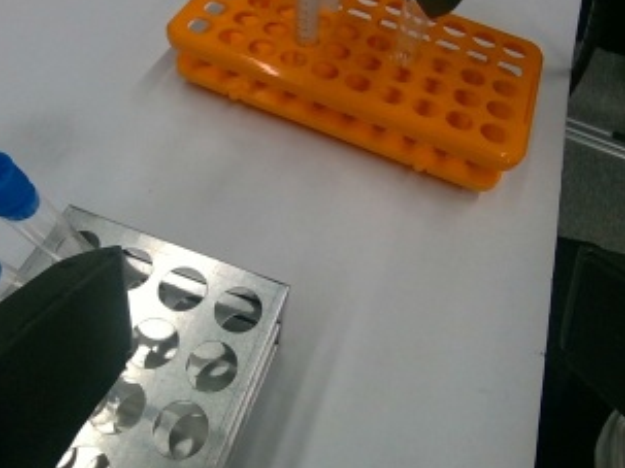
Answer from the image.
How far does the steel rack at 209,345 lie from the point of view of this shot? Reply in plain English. 16.5cm from the camera.
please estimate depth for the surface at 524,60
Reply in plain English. Estimated at 31.3cm.
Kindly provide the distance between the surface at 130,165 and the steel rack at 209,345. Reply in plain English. Looks like 17.0cm.
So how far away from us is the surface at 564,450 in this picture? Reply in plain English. Roughly 35.3cm.
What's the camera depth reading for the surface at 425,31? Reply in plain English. It's about 30.8cm away.
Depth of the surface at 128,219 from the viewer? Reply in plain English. Looks like 26.9cm.
